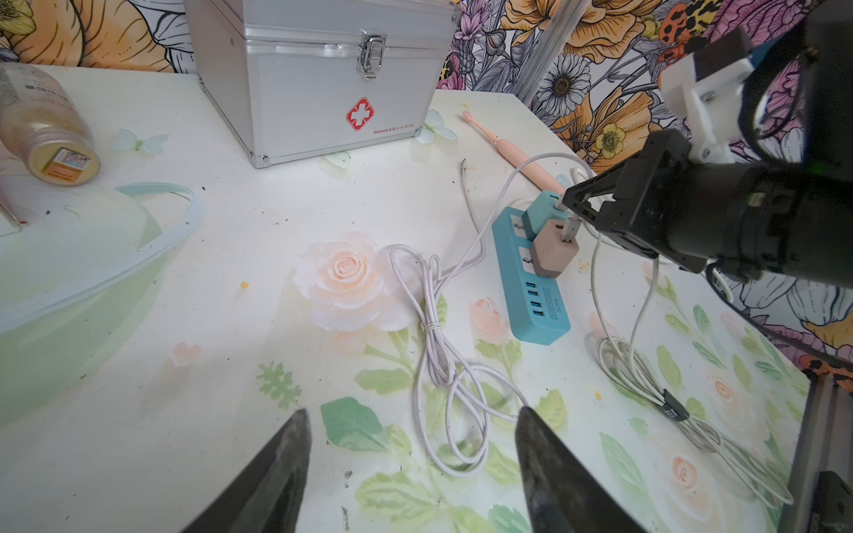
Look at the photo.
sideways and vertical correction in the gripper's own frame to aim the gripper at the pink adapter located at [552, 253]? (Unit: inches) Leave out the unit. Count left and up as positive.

(-5.7, -2.1)

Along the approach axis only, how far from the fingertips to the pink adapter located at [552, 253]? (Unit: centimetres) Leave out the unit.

22.4

